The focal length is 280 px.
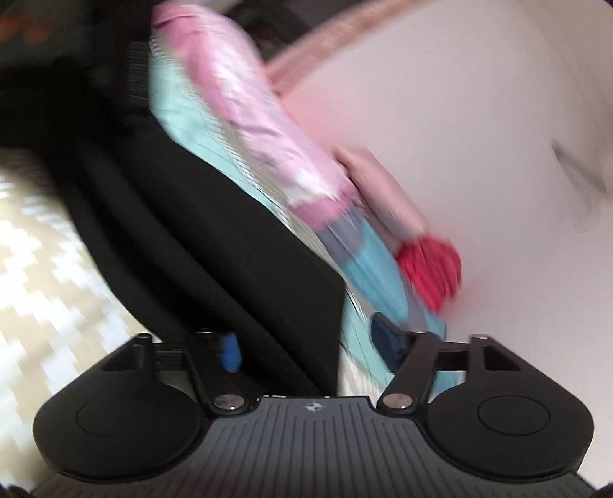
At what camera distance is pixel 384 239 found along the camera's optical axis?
1157mm

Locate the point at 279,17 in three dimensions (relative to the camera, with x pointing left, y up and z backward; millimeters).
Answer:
(215, 1516, -1410)

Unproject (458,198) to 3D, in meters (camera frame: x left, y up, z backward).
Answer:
(-0.719, 0.253, -1.279)

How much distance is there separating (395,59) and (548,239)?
1259 millimetres

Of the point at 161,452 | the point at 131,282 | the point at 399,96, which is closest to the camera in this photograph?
the point at 161,452

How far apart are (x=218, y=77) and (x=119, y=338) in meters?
0.864

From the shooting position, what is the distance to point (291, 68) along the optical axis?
1.309m

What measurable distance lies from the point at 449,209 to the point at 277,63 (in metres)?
1.181

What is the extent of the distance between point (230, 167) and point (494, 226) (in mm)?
1409

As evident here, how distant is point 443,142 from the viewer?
1.234m

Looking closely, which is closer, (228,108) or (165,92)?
(165,92)

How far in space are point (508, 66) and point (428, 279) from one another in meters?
1.231

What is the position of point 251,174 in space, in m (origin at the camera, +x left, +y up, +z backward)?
(0.068, 0.084, -0.309)

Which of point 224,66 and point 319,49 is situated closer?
point 224,66

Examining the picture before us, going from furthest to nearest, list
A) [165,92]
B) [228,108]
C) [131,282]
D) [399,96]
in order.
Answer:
[399,96] > [228,108] > [165,92] > [131,282]

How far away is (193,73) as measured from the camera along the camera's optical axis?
71.3 centimetres

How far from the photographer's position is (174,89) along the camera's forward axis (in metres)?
0.264

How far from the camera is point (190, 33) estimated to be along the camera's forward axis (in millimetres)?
700

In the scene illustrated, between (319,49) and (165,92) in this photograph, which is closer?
(165,92)

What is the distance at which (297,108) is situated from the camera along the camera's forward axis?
53.59 inches

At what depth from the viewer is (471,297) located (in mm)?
1317

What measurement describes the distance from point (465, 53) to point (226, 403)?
1.677 meters

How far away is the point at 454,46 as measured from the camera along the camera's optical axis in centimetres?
108.1
